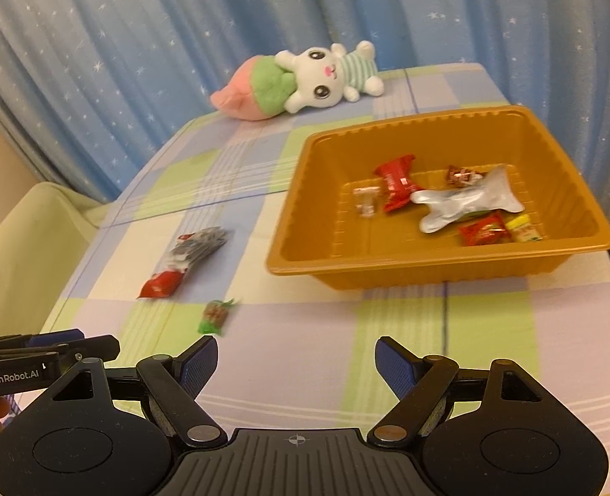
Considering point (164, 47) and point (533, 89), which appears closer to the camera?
point (533, 89)

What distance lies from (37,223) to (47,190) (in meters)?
0.171

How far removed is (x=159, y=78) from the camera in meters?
0.813

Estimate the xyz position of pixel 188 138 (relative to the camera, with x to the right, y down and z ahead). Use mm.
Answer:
(-294, -282, 742)

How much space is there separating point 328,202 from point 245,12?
70.0 centimetres

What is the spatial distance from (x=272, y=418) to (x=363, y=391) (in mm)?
75

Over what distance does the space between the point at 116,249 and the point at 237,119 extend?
400 mm

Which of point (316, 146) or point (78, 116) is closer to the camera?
point (316, 146)

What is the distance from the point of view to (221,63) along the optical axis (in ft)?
2.502

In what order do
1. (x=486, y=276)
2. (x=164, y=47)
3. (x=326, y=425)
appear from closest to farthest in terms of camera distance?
(x=326, y=425), (x=486, y=276), (x=164, y=47)

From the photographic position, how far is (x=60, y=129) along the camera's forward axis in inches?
40.79

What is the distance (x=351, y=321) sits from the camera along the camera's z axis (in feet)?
0.860

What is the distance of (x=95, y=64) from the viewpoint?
0.755m

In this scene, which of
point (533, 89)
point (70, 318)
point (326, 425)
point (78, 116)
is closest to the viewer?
point (326, 425)

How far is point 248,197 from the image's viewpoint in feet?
1.462

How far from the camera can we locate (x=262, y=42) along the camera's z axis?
0.749m

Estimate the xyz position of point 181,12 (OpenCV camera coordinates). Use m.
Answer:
(-0.325, -0.646, 0.641)

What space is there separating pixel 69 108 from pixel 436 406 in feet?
4.717

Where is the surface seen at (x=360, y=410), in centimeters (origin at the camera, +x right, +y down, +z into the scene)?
(4.1, 11.7, 20.8)

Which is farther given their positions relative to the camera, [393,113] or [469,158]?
[393,113]

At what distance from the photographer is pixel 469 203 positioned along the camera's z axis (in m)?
0.272

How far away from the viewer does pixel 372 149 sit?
35.7 cm

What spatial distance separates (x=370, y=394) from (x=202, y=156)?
21.96 inches
